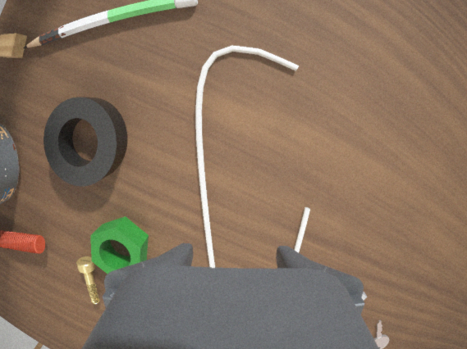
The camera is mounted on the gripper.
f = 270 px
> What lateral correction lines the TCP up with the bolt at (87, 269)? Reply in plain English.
Roughly 11.8 cm left for the bolt at (87, 269).
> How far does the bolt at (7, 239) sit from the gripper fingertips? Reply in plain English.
approx 20.5 cm
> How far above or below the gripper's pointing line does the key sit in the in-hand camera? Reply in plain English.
Target offset 15.0 cm down.
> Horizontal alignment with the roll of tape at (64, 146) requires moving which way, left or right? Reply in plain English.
left
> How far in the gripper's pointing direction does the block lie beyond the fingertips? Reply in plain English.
It's 4.1 cm.
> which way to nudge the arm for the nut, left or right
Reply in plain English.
Left!
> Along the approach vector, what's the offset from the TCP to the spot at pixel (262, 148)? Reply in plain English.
Roughly 6.3 cm.
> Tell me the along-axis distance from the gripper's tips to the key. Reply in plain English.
6.7 cm more.
